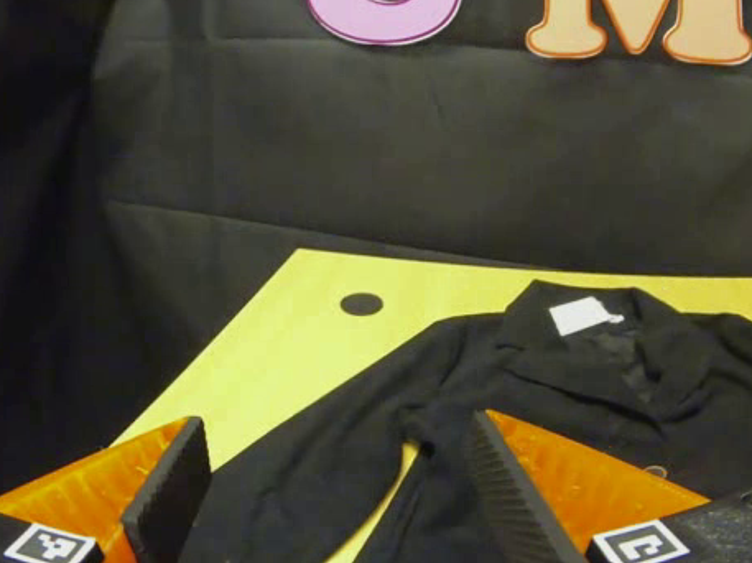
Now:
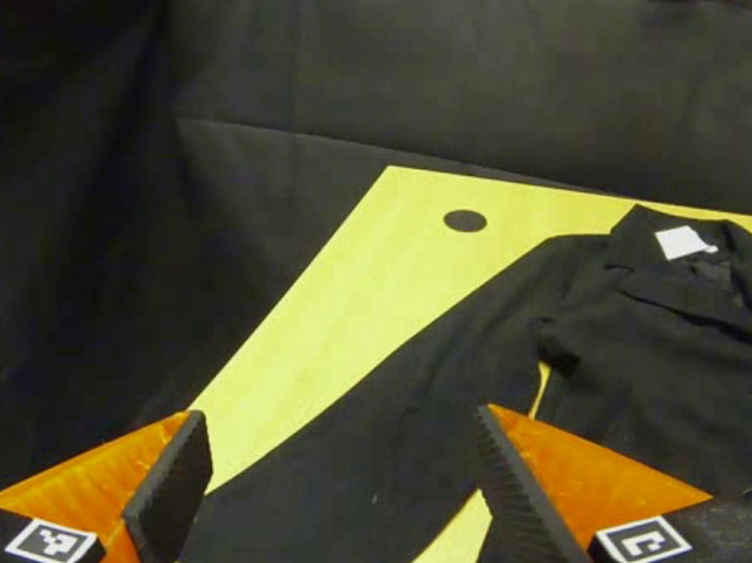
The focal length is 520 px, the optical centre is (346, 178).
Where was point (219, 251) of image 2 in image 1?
[152, 322]
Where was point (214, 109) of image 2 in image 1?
[138, 193]
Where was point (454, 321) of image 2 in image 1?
[322, 409]
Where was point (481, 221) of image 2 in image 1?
[377, 303]
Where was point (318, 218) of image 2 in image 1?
[240, 294]
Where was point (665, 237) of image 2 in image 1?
[561, 312]
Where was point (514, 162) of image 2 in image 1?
[426, 238]
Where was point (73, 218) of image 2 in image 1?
[1, 300]
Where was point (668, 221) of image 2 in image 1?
[569, 294]
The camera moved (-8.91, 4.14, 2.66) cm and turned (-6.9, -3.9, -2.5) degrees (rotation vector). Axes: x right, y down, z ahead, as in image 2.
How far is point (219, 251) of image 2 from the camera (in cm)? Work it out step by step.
Match in image 1: (152, 322)
Lens distortion: too large to triangulate
Depth by eye ≈ 101.8 cm
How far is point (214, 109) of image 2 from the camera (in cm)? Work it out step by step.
Match in image 1: (138, 193)
Lens distortion: too large to triangulate
Depth by eye ≈ 92.5 cm
